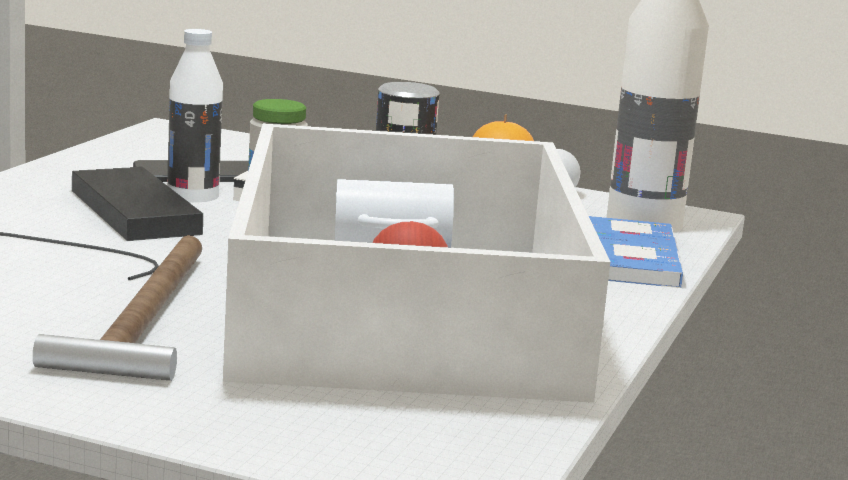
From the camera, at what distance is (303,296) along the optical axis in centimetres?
120.8

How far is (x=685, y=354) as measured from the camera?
3.554 m

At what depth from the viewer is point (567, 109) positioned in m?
6.096

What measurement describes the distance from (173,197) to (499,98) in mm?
4635

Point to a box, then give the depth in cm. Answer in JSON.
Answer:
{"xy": [137, 203], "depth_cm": 160.2}

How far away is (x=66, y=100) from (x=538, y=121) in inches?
69.19

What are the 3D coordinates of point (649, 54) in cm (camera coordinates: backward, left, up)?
(-167.3, -24.6, 20.2)

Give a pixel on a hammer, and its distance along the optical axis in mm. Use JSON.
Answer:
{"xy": [126, 329], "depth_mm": 1256}

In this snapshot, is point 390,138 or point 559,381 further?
point 390,138

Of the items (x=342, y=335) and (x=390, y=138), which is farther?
(x=390, y=138)

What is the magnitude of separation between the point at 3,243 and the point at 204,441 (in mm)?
498

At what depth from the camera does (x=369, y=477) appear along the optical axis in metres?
1.082

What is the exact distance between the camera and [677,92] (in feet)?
5.513

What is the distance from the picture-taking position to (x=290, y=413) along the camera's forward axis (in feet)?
3.864

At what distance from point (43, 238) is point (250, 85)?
4.599 meters

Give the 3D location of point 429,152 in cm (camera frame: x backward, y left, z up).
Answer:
(-157.7, -0.6, 9.0)

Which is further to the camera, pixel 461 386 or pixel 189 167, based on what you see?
pixel 189 167

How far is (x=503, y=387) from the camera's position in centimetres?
123.7

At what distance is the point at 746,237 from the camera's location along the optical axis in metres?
4.530
